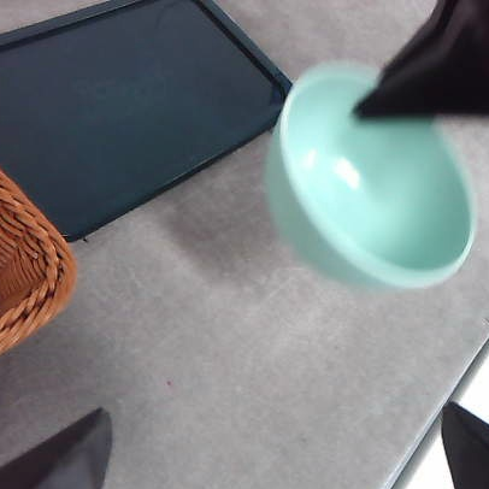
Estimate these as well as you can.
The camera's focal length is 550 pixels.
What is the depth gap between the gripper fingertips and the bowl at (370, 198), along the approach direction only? approx. 24.6 centimetres
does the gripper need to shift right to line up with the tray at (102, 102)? no
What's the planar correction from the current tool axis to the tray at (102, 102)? left: 13.3 centimetres and up: 5.8 centimetres
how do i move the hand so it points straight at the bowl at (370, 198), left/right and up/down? right: 5.8 centimetres and up: 0.3 centimetres
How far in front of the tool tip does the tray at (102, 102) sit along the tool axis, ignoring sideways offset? approx. 33.0 centimetres
